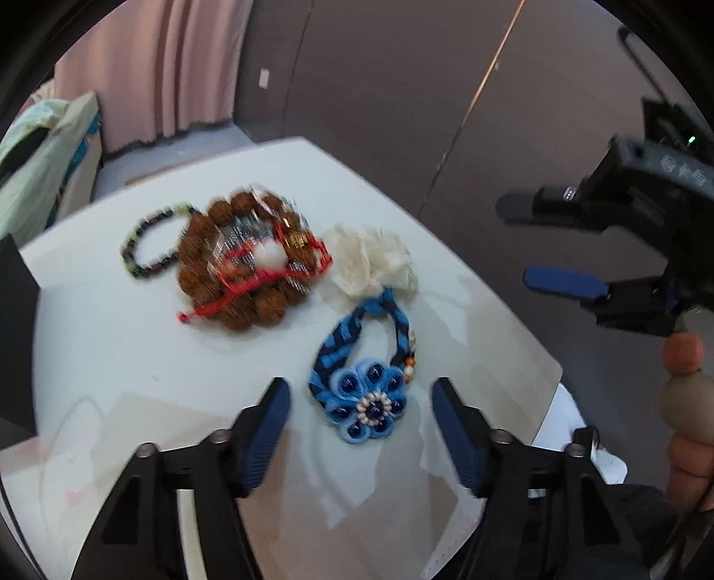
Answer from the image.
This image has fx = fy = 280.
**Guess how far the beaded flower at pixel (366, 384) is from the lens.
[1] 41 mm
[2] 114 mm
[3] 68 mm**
[2]

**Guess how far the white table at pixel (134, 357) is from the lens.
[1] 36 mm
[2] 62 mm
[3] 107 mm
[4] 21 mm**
[3]

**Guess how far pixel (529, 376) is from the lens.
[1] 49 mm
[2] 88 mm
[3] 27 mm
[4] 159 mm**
[4]

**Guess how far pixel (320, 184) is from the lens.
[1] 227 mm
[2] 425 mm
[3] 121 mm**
[1]

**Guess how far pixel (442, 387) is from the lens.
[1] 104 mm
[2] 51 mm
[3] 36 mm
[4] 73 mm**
[1]

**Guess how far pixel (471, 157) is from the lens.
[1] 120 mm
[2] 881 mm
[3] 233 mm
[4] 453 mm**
[4]

